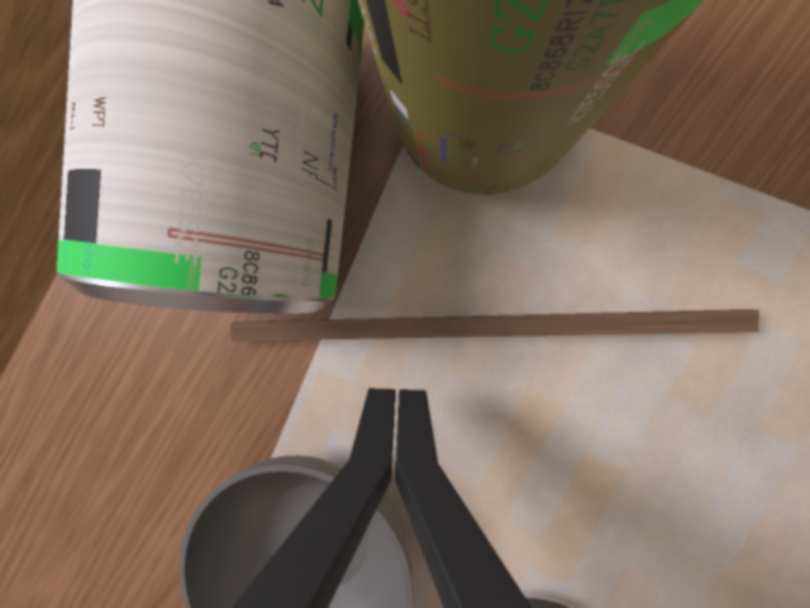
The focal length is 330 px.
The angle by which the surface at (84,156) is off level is 15 deg.
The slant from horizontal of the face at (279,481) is 29 deg.
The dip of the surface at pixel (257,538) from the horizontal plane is 26 deg.
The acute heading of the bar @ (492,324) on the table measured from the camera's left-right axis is 2 deg.
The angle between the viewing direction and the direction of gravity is 7 deg.
